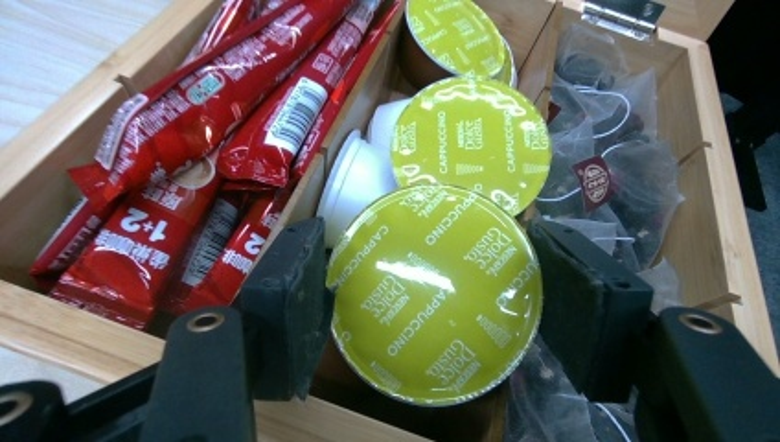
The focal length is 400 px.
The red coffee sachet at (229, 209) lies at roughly 153 mm from the camera.
